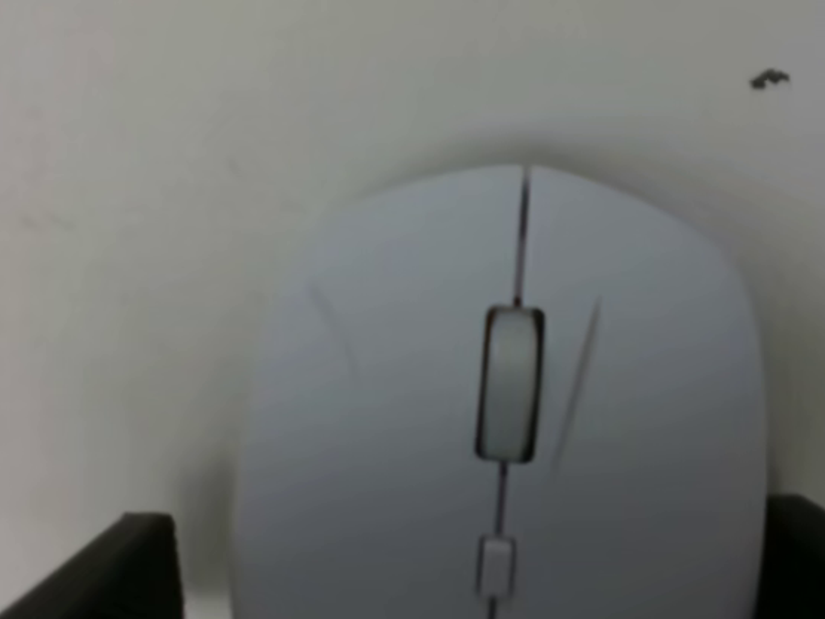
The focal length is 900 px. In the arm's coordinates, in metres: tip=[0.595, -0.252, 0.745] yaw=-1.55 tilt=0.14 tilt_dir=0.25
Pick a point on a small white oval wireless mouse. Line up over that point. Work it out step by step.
Small white oval wireless mouse: pixel (501, 438)
Going straight down, the gripper lands at: (456, 545)
Error right in the image ≈ 0.004 m
Error up in the image ≈ 0.023 m
Image right, in the arm's axes = (cos(yaw), sin(yaw)) = (cos(-1.55), sin(-1.55)) = (0.021, -1.000)
Image up, in the arm's axes = (-sin(yaw), cos(yaw)) = (1.000, 0.021)
Move = error right * image right + error up * image up = 0.004 * (0.021, -1.000) + 0.023 * (1.000, 0.021) = (0.023, -0.004) m
New position = tip + move = (0.595, -0.252) + (0.023, -0.004) = (0.618, -0.256) m
Distance to move = sqrt(0.023^2 + (-0.004)^2) = 0.023 m
Already lined up (within 0.02 m)? 0.023 >= 0.02, so no
